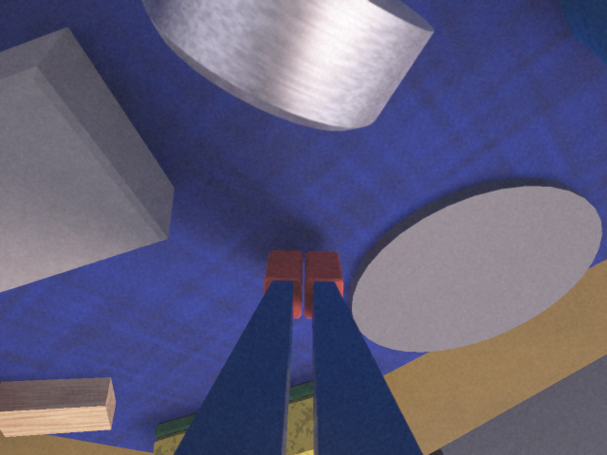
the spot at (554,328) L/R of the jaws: right
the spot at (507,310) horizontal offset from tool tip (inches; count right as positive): 3
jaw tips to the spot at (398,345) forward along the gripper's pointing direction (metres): 0.03
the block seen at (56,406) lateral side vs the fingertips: left
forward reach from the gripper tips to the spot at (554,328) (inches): 2
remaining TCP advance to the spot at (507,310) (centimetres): 3
